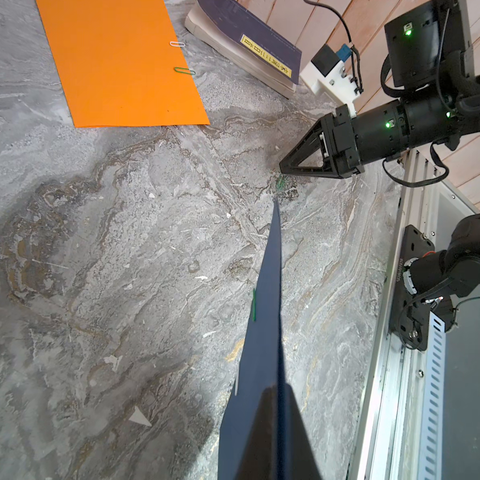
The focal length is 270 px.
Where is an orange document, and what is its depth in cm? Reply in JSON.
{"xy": [110, 36], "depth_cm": 32.9}
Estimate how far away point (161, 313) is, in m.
0.257
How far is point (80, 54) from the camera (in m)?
0.304
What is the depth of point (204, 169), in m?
0.330
